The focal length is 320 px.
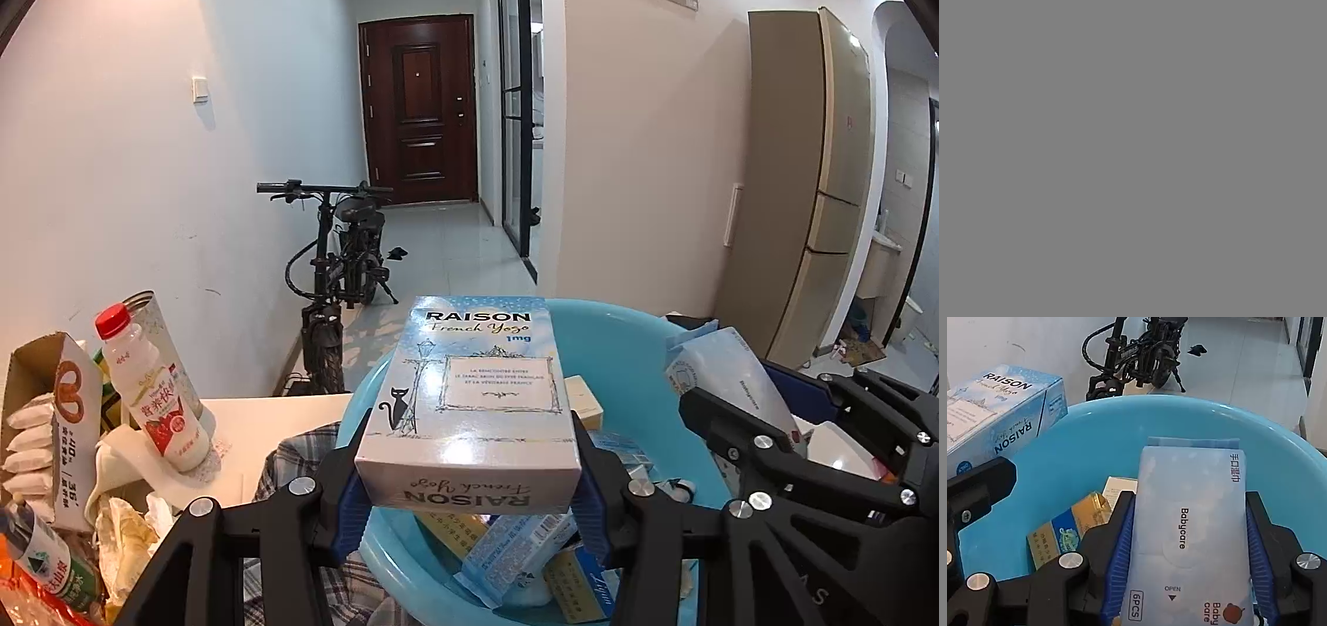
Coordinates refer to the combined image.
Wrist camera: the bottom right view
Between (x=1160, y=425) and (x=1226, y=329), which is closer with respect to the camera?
(x=1160, y=425)

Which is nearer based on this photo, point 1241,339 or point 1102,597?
point 1102,597

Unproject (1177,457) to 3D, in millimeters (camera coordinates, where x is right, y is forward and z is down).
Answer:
(16, 122, -5)

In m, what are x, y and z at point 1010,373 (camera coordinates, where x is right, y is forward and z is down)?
(-0.071, 0.160, -0.050)

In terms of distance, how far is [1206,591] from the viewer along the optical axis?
0.313 ft

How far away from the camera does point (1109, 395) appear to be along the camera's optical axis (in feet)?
4.05

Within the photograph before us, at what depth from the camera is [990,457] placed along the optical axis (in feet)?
0.43

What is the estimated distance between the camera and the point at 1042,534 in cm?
27.6

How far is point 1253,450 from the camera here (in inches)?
11.24

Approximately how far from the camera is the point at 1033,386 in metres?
0.15

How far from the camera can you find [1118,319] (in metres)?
1.18

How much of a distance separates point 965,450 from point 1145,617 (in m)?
0.09

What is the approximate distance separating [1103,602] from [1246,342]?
3.07 m

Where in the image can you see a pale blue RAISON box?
(980, 420)

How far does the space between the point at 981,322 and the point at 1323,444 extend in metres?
1.59

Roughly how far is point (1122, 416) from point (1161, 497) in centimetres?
21.9

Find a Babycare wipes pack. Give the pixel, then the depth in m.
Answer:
(1189,545), 0.103 m

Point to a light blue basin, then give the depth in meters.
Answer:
[1064,451], 0.309 meters

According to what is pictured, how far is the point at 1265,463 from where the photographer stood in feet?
0.90

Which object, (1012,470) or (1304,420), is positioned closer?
(1012,470)
